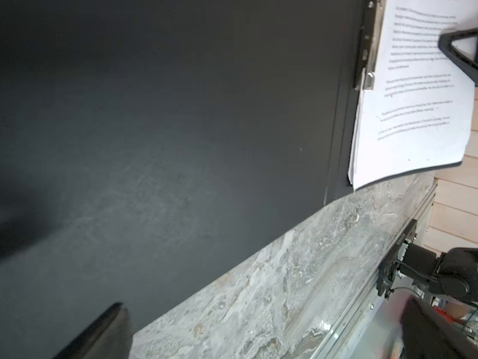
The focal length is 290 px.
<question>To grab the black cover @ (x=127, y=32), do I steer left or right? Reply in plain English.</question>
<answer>To reach the black cover @ (x=127, y=32), the hand has to go left.</answer>
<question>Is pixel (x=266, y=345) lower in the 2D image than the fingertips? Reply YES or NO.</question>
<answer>YES.</answer>
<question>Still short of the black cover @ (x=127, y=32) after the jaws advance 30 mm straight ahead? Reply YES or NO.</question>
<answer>YES</answer>
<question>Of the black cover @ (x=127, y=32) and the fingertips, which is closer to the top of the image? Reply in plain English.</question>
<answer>The black cover @ (x=127, y=32) is closer to the top edge than the fingertips.</answer>
